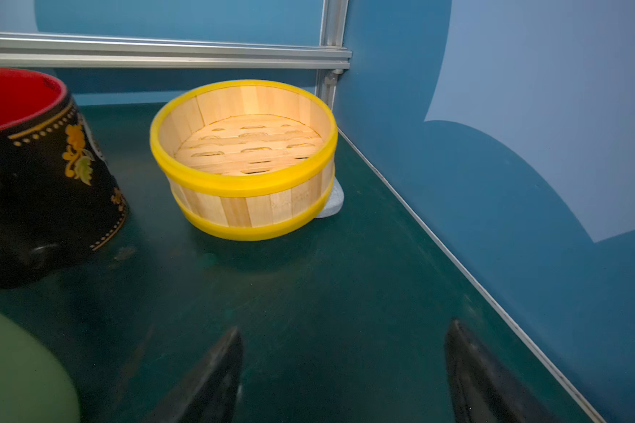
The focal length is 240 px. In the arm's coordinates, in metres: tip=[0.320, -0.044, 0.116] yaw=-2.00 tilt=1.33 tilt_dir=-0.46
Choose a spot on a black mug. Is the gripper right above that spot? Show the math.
Black mug: pixel (47, 195)
Going straight down, the gripper lands at: (310, 409)
Error right in the picture ≈ -0.197 m
Error up in the picture ≈ 0.090 m
Picture right, in the arm's axes = (cos(yaw), sin(yaw)) = (cos(-2.00), sin(-2.00)) = (-0.416, -0.909)
Picture up, in the arm's axes = (-sin(yaw), cos(yaw)) = (0.909, -0.416)
Move = error right × picture right + error up × picture up = -0.197 × (-0.416, -0.909) + 0.090 × (0.909, -0.416) = (0.164, 0.142) m
New position = tip + move = (0.320, -0.044) + (0.164, 0.142) = (0.484, 0.098) m
Distance to move = √(0.164² + 0.142²) = 0.217 m
Lined up (within 0.02 m)? 0.217 ≥ 0.02, so no
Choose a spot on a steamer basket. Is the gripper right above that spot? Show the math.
Steamer basket: pixel (246, 203)
Going straight down, the gripper lands at: (310, 409)
Error right in the picture ≈ -0.064 m
Error up in the picture ≈ 0.105 m
Picture right, in the arm's axes = (cos(yaw), sin(yaw)) = (cos(-2.00), sin(-2.00)) = (-0.416, -0.909)
Picture up, in the arm's axes = (-sin(yaw), cos(yaw)) = (0.909, -0.416)
Move = error right × picture right + error up × picture up = -0.064 × (-0.416, -0.909) + 0.105 × (0.909, -0.416) = (0.122, 0.014) m
New position = tip + move = (0.320, -0.044) + (0.122, 0.014) = (0.442, -0.030) m
Distance to move = √(0.122² + 0.014²) = 0.123 m
Lined up (within 0.02 m)? 0.123 ≥ 0.02, so no
